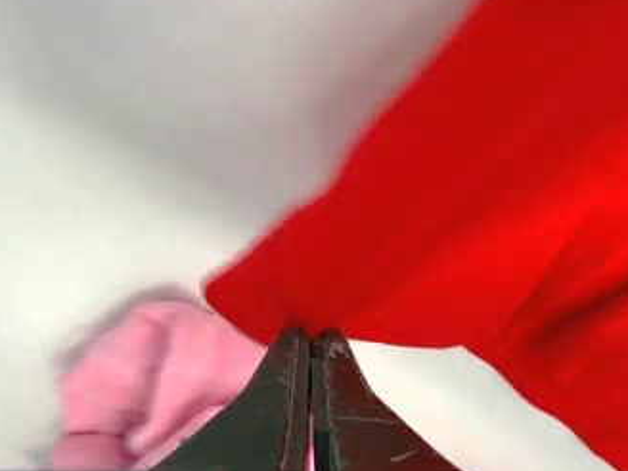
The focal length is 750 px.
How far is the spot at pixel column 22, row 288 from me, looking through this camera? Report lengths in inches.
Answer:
10.4 in
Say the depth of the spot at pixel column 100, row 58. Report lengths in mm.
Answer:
211 mm
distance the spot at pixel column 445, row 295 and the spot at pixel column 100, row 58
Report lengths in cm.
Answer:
12.1 cm
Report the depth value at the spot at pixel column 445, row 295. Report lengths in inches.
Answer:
8.8 in
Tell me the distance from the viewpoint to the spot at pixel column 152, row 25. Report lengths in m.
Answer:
0.204 m
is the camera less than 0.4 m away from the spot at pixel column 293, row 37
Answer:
yes
